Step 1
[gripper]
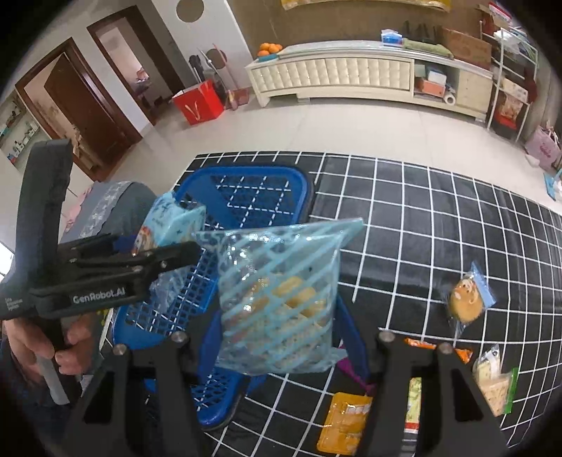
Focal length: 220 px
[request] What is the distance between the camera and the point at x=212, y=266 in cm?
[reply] 33 centimetres
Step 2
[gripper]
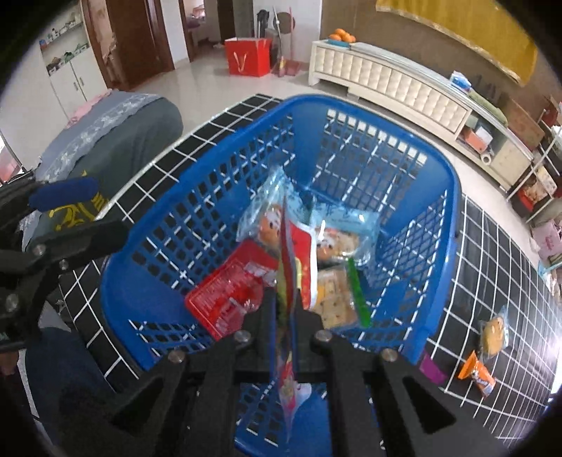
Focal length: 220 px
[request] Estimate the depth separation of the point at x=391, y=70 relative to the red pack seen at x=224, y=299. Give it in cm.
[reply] 72 centimetres
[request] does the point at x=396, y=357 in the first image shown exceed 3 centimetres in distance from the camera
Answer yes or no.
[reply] Yes
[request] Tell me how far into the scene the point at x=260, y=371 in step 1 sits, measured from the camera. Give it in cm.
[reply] 10 centimetres
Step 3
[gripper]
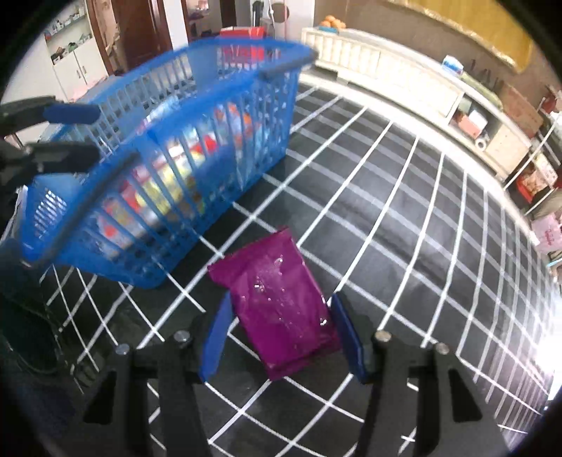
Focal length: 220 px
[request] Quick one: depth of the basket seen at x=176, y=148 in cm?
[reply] 9 centimetres
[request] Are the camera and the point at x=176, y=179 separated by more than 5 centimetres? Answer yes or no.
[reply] Yes
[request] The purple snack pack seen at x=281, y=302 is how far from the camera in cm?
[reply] 11 centimetres
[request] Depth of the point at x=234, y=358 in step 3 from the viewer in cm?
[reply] 15 centimetres
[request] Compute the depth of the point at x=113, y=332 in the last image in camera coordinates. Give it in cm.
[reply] 15 centimetres
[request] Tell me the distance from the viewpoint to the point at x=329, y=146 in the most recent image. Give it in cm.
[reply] 25 centimetres
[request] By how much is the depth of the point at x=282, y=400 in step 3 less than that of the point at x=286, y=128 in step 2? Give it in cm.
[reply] 6 centimetres
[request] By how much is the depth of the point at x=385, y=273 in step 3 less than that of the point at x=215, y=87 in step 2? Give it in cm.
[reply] 120 centimetres
